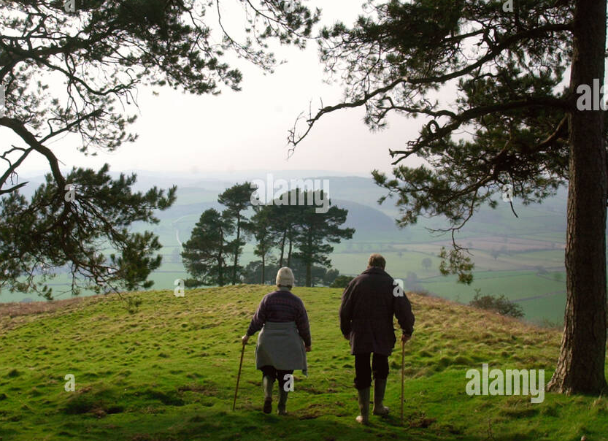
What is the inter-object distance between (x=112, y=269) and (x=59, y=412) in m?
2.65

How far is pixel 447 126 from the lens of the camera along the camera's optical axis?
28.1 ft

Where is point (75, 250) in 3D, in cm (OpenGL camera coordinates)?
(-435, -58, -1000)

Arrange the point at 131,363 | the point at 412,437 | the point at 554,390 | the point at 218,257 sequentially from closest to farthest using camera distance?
the point at 412,437
the point at 554,390
the point at 131,363
the point at 218,257

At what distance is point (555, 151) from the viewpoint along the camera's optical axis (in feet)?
34.3

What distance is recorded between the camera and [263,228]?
43420 mm

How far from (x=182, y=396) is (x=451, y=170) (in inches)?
267

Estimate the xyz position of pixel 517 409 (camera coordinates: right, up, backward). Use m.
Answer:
(3.04, -2.70, -7.63)

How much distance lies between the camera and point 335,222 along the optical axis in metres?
44.8

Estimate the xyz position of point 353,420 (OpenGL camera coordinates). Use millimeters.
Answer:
(715, -2895, -7701)

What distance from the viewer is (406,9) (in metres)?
9.62

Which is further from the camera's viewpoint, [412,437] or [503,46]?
[503,46]

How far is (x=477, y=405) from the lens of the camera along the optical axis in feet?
26.9

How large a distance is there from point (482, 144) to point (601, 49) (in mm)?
2758

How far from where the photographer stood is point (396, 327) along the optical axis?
52.6 ft

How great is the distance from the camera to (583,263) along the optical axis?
8093 mm

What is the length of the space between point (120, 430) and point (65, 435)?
0.76m

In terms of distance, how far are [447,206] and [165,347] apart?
9890 mm

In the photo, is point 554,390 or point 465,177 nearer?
point 554,390

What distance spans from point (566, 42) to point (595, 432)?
8.05 m

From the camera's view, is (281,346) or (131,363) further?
(131,363)

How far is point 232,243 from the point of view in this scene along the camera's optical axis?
44.6 meters

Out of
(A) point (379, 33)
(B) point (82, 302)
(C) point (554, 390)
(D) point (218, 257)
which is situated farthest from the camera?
(D) point (218, 257)
